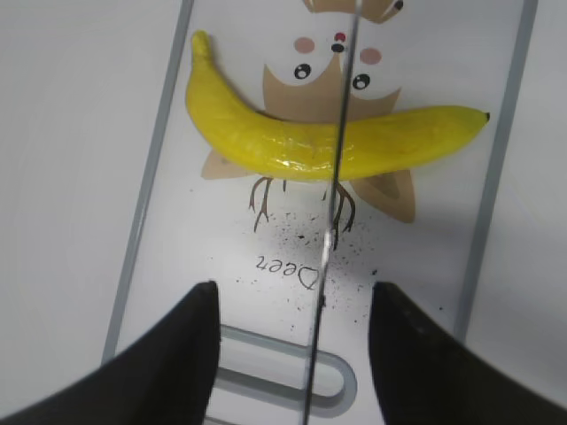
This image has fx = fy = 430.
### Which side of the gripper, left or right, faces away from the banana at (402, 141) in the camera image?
Left.

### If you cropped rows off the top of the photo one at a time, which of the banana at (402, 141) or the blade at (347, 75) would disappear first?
The blade.

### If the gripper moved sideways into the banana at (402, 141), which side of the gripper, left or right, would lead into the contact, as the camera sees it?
Right.

